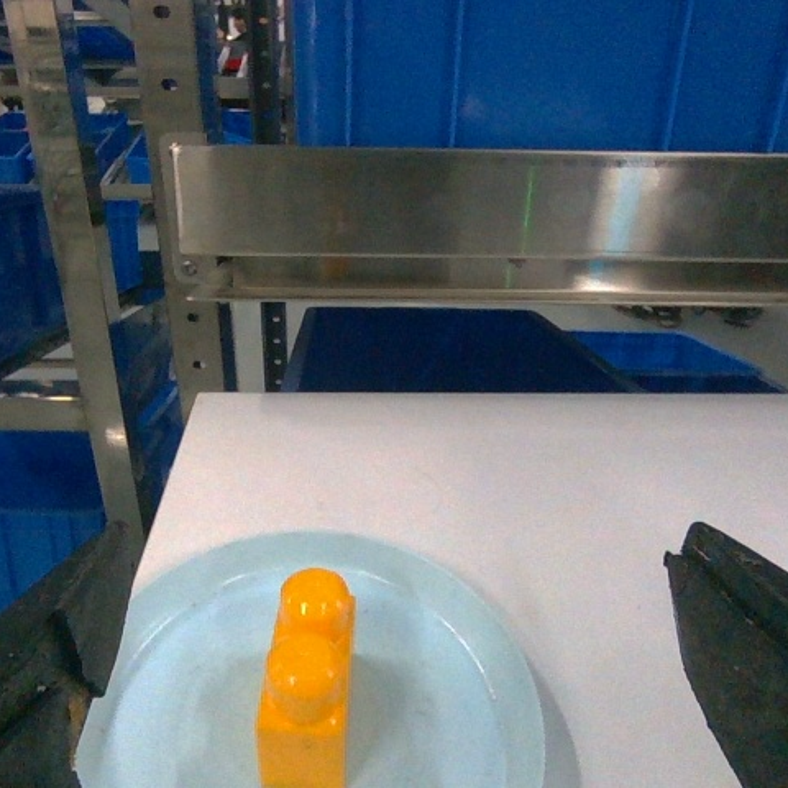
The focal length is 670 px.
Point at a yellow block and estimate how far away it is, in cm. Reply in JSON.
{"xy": [307, 680], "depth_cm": 21.8}
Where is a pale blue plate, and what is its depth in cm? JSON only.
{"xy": [458, 659], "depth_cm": 28.5}
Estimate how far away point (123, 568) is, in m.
0.10
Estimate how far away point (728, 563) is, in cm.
8.8
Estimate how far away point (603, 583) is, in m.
0.33
